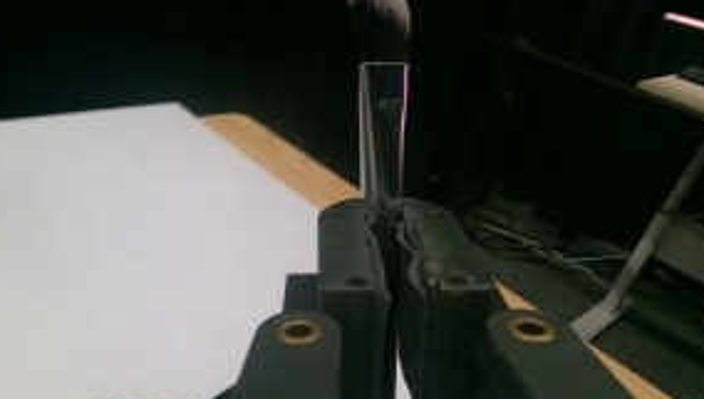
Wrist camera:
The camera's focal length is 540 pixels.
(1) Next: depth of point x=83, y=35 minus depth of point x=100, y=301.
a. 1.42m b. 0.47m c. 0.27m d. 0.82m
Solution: d.
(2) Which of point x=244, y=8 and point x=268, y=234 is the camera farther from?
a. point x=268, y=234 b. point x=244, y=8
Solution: b.
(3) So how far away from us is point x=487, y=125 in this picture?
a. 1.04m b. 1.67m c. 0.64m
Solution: b.
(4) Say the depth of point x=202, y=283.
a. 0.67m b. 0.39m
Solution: b.
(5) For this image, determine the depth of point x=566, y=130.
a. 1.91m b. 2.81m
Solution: a.
